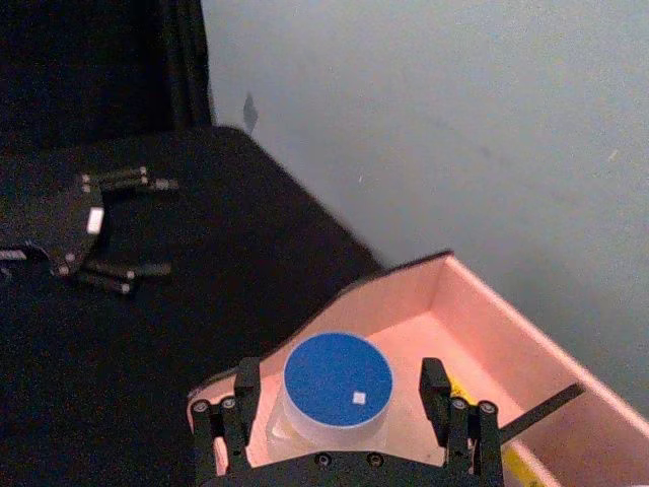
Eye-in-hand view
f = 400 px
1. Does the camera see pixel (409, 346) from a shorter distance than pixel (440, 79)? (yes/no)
yes
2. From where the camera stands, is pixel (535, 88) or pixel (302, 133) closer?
pixel (535, 88)
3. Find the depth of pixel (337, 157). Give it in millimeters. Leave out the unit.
509
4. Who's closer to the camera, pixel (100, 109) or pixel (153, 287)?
pixel (153, 287)
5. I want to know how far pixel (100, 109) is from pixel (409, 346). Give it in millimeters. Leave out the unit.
801
